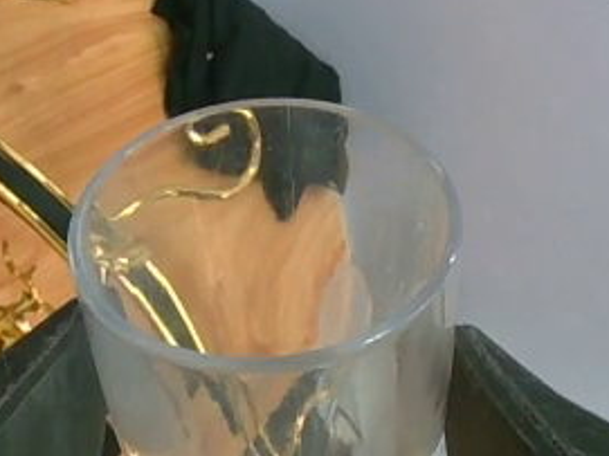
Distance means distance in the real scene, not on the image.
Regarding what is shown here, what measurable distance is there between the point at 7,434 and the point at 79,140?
2.010ft

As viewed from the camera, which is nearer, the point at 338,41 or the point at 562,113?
the point at 562,113

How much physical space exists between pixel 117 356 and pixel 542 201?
762mm

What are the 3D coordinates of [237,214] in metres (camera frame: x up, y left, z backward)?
(0.002, 0.012, -0.152)

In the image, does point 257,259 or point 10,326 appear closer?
point 257,259

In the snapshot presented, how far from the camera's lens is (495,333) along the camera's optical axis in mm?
922

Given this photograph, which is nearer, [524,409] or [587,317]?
[524,409]

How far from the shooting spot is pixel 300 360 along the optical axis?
106mm

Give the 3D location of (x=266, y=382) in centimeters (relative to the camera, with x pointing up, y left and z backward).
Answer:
(-1.9, 0.5, -10.6)

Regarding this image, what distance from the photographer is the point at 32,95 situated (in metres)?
0.653

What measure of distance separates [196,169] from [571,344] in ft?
2.631

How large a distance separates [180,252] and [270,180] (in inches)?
0.77

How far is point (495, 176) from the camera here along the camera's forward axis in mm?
847

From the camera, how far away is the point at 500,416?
0.340 ft

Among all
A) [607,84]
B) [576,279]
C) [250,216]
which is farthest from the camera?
[576,279]

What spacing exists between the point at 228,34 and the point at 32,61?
0.180m

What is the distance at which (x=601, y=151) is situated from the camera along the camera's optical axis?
0.786 m

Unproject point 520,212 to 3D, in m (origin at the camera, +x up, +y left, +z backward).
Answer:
(0.015, -0.207, -0.850)

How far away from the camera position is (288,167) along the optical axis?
148mm

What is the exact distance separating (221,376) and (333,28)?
0.789 metres

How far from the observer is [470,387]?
0.391 feet

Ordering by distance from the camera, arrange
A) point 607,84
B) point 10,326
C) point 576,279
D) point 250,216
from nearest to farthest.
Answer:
point 250,216 → point 10,326 → point 607,84 → point 576,279

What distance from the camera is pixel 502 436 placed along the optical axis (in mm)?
103
